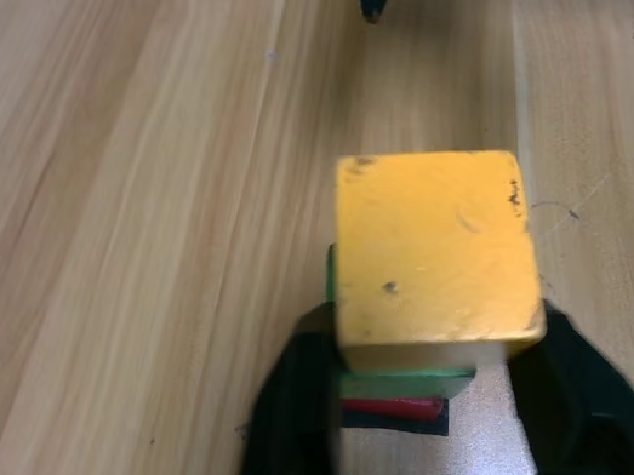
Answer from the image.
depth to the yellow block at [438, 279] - 9.8 cm.
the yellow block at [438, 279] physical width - 4.1 cm.
